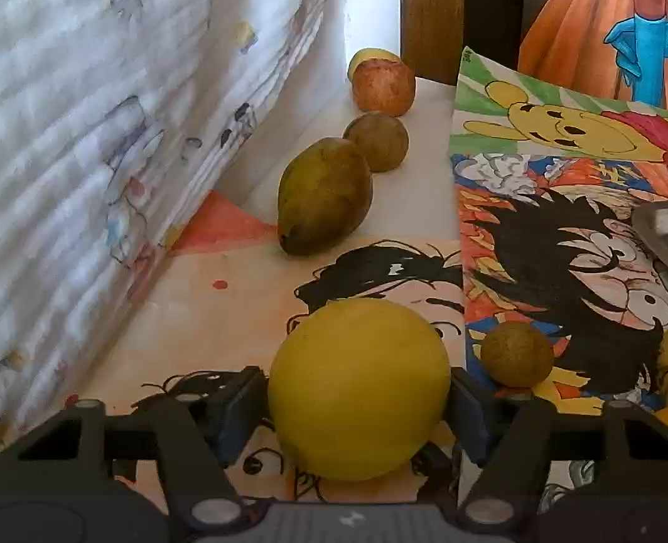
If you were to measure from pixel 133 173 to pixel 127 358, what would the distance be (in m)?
0.076

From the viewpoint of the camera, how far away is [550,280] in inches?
8.81

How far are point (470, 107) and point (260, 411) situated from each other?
0.422 m

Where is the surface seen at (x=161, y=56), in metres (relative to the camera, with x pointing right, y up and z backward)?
(-0.062, 0.075, -0.144)

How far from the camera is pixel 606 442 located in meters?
0.071

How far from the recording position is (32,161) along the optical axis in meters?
0.100

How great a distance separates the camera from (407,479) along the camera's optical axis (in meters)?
0.142

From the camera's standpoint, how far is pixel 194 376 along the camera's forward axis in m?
0.178

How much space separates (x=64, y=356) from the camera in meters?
0.125

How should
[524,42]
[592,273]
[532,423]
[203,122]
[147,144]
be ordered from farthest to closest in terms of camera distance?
[524,42], [592,273], [203,122], [147,144], [532,423]

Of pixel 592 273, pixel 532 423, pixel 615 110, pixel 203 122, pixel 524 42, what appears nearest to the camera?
pixel 532 423

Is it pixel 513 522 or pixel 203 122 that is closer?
pixel 513 522

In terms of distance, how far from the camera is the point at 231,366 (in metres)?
0.185

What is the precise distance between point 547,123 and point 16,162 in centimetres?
46.5

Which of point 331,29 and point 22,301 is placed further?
point 331,29

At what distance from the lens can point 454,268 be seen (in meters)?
0.236

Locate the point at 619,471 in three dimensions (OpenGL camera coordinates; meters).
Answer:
(0.046, -0.033, -0.061)

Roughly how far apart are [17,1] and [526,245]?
25.9 cm

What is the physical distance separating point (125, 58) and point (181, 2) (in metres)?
0.039

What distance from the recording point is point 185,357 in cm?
18.5

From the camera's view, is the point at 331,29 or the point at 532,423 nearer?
the point at 532,423

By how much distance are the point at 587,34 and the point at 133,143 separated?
0.779 metres

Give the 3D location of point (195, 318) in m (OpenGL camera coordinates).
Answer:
(-0.062, -0.021, -0.202)
